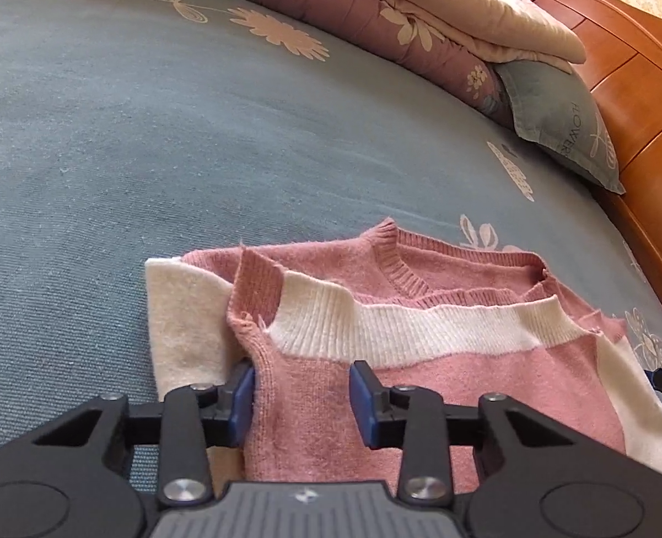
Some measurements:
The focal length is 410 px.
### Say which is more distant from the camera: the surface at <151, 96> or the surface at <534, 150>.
surface at <534, 150>

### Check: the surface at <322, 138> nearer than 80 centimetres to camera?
Yes

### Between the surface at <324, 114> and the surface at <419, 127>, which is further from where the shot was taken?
surface at <419, 127>

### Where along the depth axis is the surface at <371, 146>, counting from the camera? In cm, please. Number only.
36.2

